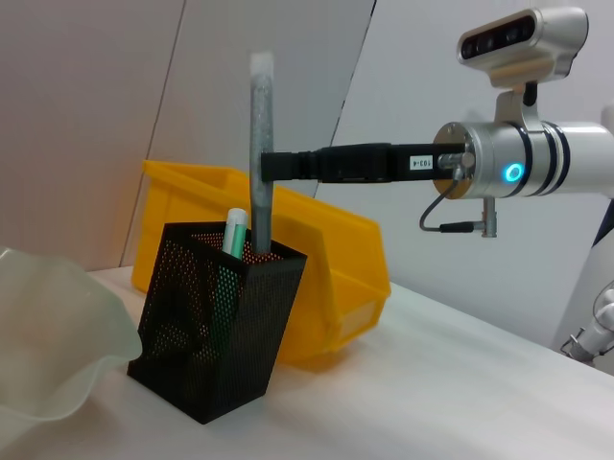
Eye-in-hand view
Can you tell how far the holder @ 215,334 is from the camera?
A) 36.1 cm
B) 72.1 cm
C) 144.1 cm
A
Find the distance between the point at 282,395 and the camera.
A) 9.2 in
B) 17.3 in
B
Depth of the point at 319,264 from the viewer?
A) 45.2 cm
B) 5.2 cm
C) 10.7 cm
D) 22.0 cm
A
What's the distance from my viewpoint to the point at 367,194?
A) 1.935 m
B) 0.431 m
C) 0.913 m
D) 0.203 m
C
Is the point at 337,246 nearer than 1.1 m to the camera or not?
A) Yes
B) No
A
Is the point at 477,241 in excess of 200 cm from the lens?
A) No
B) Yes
A
